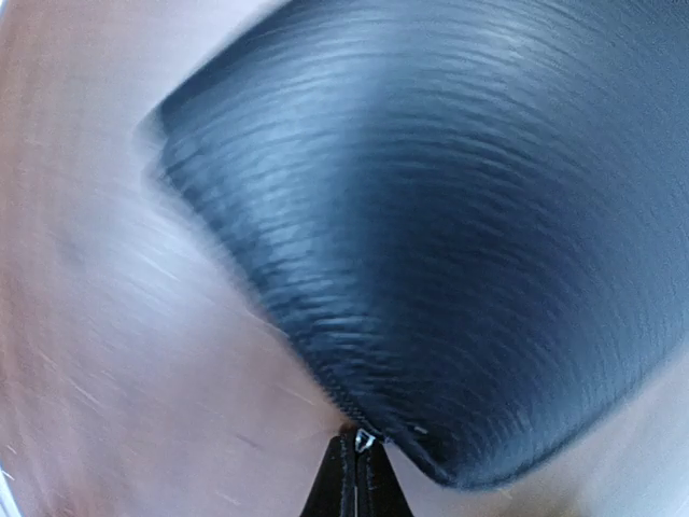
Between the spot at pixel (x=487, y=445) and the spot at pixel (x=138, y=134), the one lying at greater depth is the spot at pixel (x=487, y=445).
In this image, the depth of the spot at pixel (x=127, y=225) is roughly 3.0 inches.
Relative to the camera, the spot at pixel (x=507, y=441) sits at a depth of 3.7 inches.
